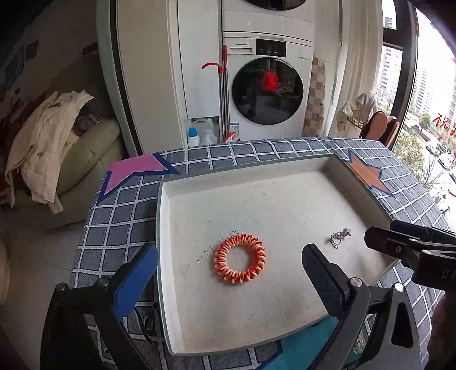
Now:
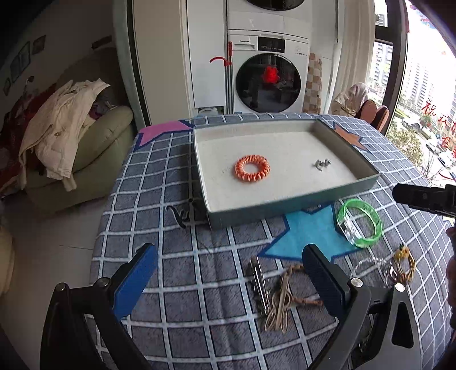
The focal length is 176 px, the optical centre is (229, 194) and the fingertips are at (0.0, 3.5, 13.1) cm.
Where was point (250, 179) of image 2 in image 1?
[235, 282]
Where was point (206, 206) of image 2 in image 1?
[168, 343]
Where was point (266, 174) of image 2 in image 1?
[258, 273]
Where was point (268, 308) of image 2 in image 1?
out of view
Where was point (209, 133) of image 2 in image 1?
[184, 184]
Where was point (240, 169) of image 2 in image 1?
[221, 264]
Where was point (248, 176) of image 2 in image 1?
[232, 277]
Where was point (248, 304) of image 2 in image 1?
out of view
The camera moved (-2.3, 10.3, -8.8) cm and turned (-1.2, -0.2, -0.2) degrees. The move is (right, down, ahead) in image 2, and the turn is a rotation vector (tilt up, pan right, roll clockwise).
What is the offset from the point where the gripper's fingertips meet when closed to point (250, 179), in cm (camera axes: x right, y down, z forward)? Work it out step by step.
In image 1: (235, 282)
Lens distortion: small
With the camera's turn undone = (235, 282) rotated by (1.2, 0.2, 0.2) degrees = (235, 277)
Parallax in y = 277 - 179 = 98 px
Pixels from centre = 277 - 194 = 83 px
Depth = (focal length · move down - pixels from centre · move ahead) / parallax = (176 · 10.3 - 83 · (-8.8)) / 98 = (1812.8 - (-730.4)) / 98 = 2543.2 / 98 = 26.0 cm
Right of the camera = (x - centre x) · depth / focal length = (250 - 229) · 26.0 / 176 = 3.1 cm
Down from the camera = (y - centre y) · depth / focal length = (179 - 194) · 26.0 / 176 = -2.2 cm
Offset = (right, down, depth) - fingertips = (3.1, -2.2, 26.0) - (0.0, 3.5, 13.1) = (3.1, -5.7, 12.9) cm
Between the fingers? no
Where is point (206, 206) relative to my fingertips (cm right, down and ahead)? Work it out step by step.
In image 1: (168, 343)
Lens distortion: too large to triangulate
Depth ≈ 18.6 cm
Right of the camera = (x - centre x) · depth / focal length = (206 - 229) · 18.6 / 176 = -2.4 cm
Down from the camera = (y - centre y) · depth / focal length = (206 - 194) · 18.6 / 176 = 1.3 cm
Offset = (right, down, depth) - fingertips = (-2.4, 1.3, 18.6) - (0.0, 3.5, 13.1) = (-2.4, -2.2, 5.5) cm
Between the fingers? no
